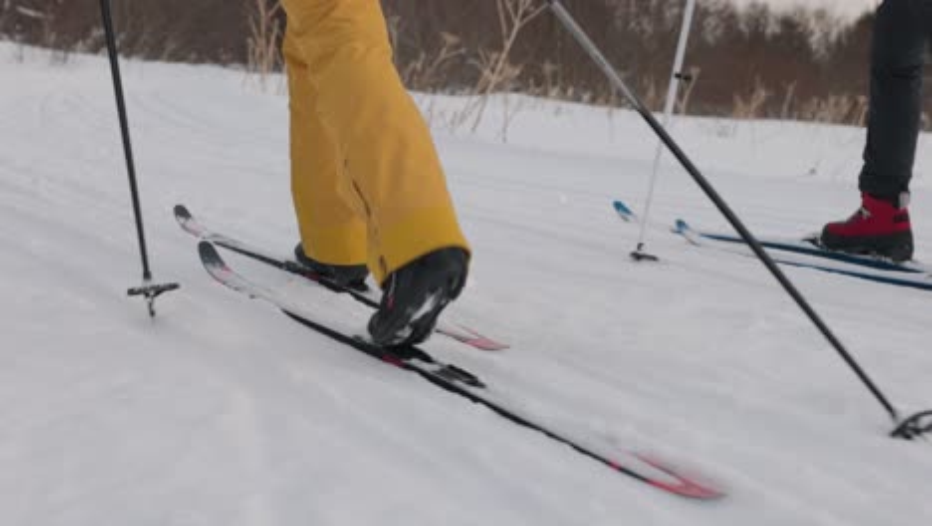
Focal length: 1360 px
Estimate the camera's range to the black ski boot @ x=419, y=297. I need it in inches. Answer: 111.3 inches
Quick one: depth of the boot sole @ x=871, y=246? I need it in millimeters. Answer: 4365 millimeters
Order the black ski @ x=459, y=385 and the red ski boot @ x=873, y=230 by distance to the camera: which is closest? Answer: the black ski
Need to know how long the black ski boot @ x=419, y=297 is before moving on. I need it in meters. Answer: 0.268 meters
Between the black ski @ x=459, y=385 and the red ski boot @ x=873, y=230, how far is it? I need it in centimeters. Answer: 200.1 centimeters
